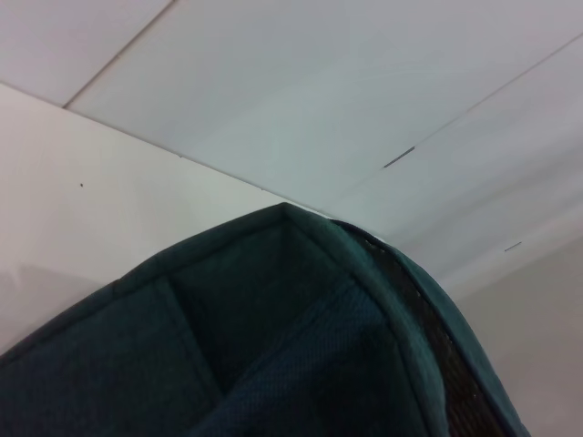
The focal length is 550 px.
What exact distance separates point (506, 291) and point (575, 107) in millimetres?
1016

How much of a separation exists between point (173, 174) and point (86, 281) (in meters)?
0.166

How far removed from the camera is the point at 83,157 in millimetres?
393

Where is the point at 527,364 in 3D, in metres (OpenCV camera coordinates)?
(0.702, 0.418, 1.626)

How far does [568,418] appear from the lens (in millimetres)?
1578

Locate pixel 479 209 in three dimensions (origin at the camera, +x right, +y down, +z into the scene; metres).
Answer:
(0.337, -0.019, 0.972)

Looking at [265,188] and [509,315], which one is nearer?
[265,188]

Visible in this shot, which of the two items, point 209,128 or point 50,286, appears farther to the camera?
point 209,128

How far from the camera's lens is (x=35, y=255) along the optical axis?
1.031 ft

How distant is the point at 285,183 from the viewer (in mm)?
620

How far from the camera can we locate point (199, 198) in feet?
1.623

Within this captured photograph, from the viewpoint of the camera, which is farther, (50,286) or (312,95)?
(312,95)

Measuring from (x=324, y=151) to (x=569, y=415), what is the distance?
1.394 meters

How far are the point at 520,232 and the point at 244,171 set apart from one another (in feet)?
2.842

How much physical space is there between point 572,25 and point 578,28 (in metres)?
0.013

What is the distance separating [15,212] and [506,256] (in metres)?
1.291

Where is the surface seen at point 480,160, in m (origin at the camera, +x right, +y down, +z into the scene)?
(0.269, -0.084, 0.773)

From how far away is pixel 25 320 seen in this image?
0.288 meters

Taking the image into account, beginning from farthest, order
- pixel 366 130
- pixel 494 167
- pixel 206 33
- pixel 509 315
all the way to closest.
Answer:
pixel 509 315 > pixel 494 167 > pixel 366 130 > pixel 206 33

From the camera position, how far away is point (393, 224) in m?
0.870

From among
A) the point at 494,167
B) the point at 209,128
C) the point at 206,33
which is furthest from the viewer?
the point at 494,167

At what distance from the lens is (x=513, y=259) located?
1465 millimetres

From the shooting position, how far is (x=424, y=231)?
0.966 metres
